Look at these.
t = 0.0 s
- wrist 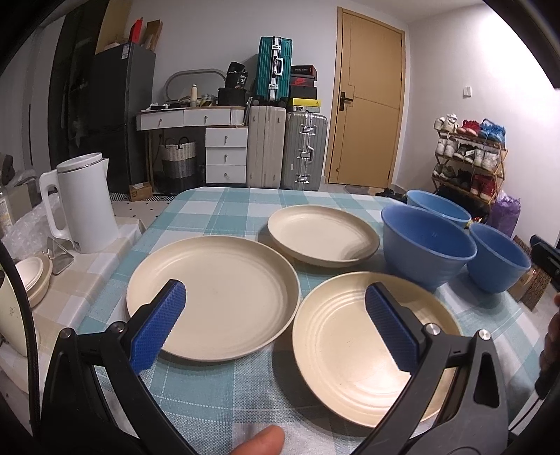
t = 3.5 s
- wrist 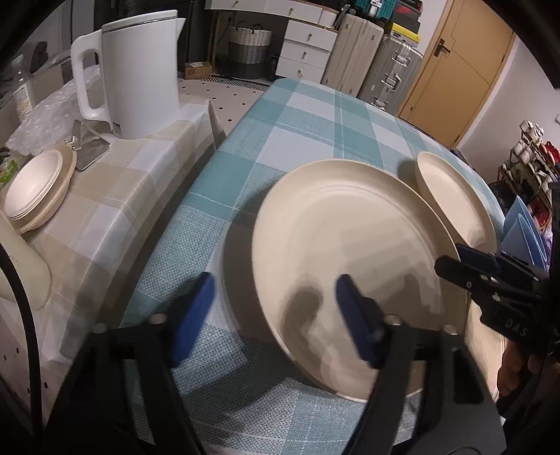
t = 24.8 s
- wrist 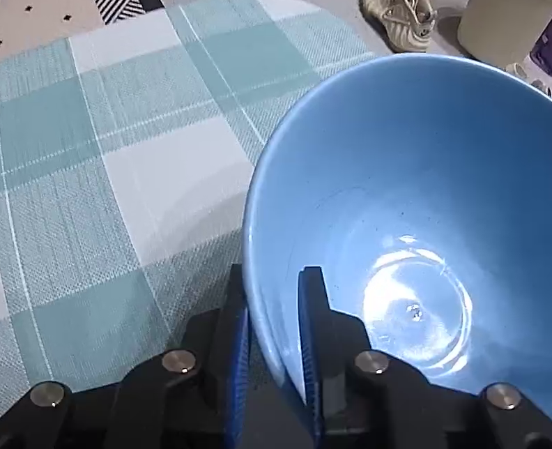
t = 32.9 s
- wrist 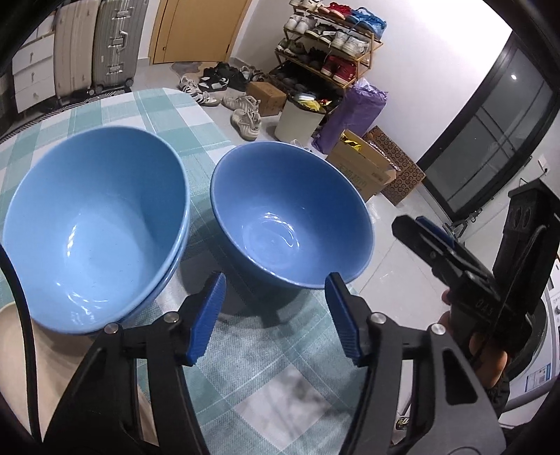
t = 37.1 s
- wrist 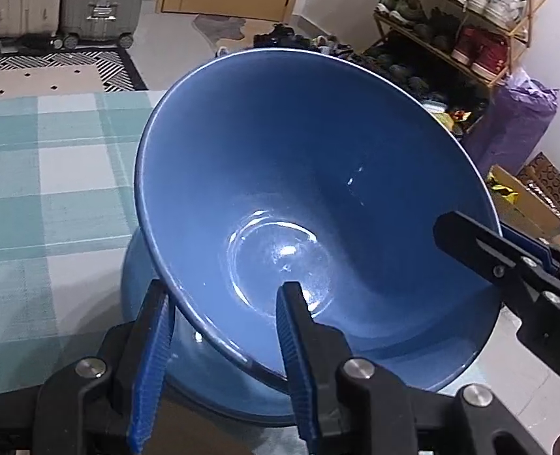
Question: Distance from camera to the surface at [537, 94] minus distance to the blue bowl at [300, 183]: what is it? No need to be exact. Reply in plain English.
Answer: Estimated 47 in.

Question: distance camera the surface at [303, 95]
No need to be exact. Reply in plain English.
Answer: The camera is 8 in from the surface at [303, 95].

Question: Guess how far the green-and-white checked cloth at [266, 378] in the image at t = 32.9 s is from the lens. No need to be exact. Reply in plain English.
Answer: Its depth is about 8 in.

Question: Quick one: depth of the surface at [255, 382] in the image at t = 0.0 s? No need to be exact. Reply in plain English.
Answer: I'd say 7 in.

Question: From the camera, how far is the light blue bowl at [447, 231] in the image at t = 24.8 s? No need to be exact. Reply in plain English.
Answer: Roughly 8 in from the viewpoint.

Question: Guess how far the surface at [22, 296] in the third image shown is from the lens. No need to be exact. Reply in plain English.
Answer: 9 in.

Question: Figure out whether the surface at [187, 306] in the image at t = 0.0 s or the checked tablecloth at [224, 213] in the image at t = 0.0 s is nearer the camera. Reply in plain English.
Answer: Closer: the surface at [187, 306] in the image at t = 0.0 s

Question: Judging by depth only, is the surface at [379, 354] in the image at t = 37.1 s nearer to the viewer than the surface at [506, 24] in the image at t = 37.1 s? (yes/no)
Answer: Yes

